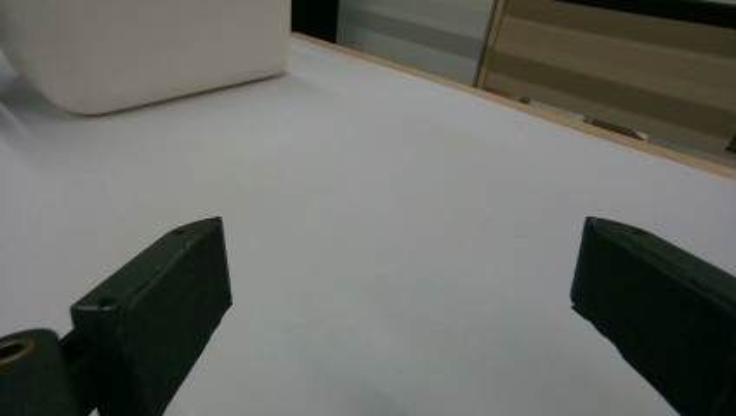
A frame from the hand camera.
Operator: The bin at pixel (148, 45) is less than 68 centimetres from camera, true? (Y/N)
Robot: Y
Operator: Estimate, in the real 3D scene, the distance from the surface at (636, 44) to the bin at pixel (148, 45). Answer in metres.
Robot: approx 1.348 metres
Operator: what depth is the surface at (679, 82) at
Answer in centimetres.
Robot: Approximately 111.6 centimetres.
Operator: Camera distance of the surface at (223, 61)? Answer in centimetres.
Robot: Roughly 37.8 centimetres.
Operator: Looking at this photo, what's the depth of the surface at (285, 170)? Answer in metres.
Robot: Close to 0.280 metres.
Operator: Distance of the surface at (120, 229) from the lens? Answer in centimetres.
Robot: Its depth is about 21.3 centimetres.
